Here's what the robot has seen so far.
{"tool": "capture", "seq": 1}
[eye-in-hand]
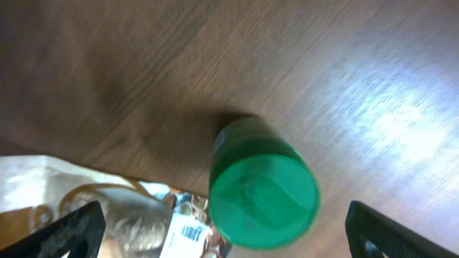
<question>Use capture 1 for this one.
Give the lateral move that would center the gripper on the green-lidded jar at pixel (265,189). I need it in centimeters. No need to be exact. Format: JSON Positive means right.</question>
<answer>{"right_cm": 2}</answer>
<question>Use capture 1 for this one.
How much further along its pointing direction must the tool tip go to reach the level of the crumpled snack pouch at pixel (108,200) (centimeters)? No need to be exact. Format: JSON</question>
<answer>{"result_cm": 9}</answer>
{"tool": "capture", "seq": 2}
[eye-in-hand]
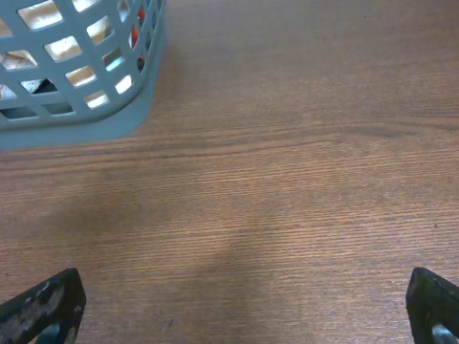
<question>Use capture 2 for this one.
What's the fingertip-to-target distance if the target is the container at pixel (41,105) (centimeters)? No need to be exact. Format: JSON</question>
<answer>{"result_cm": 23}</answer>
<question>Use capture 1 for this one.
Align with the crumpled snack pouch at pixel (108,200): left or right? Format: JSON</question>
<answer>{"result": "left"}</answer>
